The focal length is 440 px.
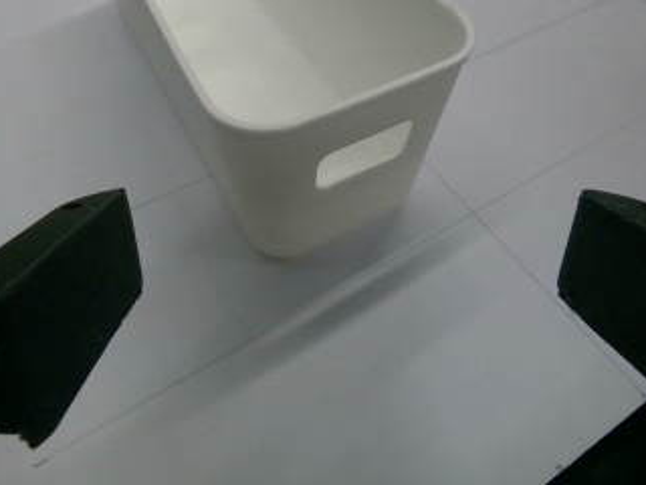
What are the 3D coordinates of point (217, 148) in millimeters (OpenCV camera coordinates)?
(-37, -33, 154)

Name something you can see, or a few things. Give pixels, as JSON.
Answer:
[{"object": "bin", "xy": [317, 112]}]

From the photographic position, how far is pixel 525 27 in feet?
1.000

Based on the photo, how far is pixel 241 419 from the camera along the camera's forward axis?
17.4 centimetres

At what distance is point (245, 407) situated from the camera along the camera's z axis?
0.176 meters

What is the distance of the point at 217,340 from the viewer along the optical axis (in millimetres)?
190

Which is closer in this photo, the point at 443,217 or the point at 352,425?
the point at 352,425

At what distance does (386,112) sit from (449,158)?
0.112 meters

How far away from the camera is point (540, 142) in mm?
251

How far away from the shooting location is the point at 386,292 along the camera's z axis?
204 mm

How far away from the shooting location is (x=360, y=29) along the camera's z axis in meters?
0.215

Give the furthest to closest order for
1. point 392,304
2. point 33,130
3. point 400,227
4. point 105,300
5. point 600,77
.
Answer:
point 600,77
point 33,130
point 400,227
point 392,304
point 105,300

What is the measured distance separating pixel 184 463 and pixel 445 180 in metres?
0.182

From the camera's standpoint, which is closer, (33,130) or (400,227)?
(400,227)

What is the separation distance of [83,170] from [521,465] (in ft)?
0.822

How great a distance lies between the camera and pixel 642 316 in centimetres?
7.3

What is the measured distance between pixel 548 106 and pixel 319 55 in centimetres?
14.3

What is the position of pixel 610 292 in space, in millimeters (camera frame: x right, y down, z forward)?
(52, 9, 79)
